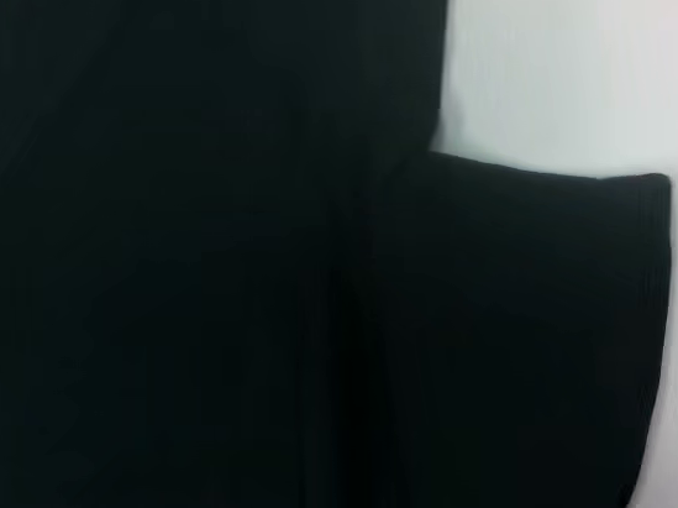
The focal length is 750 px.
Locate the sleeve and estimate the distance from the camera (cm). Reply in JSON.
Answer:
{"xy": [520, 347], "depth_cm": 21.2}

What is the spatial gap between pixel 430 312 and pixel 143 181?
5.83 inches

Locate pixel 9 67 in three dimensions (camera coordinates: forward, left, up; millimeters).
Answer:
(391, 168, 95)

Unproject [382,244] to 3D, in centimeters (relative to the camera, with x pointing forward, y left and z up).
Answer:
(24.7, -1.4, 0.3)

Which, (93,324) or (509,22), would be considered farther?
(93,324)

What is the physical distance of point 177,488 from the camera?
265 mm

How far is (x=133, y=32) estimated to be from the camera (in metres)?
0.348

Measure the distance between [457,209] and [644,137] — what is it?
0.191 ft

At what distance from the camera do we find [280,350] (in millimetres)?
257

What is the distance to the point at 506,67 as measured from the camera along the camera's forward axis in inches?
9.54

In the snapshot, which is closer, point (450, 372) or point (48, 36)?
point (450, 372)

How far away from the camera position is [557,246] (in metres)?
0.215

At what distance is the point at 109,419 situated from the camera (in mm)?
291

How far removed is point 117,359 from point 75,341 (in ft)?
0.086

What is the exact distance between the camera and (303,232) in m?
0.266

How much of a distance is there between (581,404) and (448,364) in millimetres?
40

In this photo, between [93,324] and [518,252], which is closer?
[518,252]

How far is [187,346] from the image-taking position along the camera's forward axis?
28.0 centimetres
